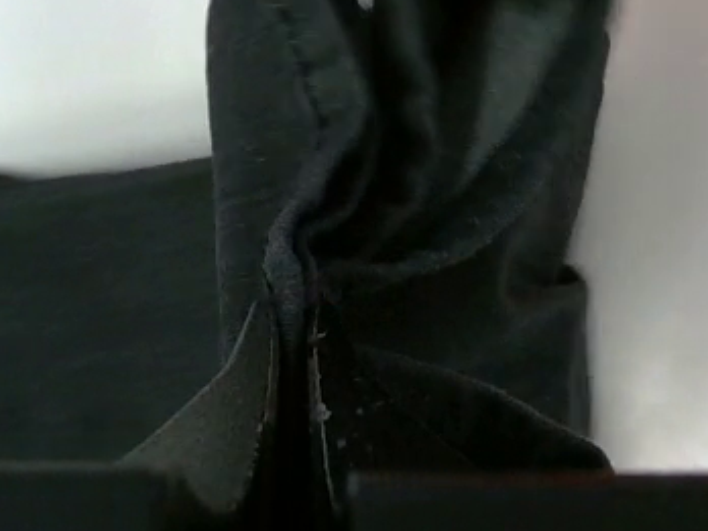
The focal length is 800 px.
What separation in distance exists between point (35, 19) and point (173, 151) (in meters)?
0.10

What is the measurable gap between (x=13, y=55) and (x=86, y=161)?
6.9 cm

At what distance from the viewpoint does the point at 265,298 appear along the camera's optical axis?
13.9 cm

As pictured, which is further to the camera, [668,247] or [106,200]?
[106,200]

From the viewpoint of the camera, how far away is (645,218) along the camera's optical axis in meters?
0.30

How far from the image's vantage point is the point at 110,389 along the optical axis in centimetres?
35.8

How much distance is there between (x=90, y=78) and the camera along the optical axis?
1.193 ft

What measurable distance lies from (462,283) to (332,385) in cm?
10.0

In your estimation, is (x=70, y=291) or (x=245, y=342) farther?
(x=70, y=291)

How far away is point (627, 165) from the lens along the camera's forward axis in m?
0.30

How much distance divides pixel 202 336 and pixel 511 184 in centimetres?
19.2

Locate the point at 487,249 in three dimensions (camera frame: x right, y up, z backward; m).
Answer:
(0.032, 0.004, -0.196)

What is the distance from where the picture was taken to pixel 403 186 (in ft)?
0.58

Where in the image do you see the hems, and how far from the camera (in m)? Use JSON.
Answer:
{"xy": [411, 127], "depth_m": 0.179}

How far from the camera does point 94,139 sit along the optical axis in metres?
0.36

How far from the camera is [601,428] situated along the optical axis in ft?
1.02

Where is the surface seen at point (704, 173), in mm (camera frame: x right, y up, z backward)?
(129, 34, -298)

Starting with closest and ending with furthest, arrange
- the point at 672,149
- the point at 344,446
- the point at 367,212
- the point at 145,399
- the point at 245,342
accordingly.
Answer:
the point at 344,446 < the point at 245,342 < the point at 367,212 < the point at 672,149 < the point at 145,399
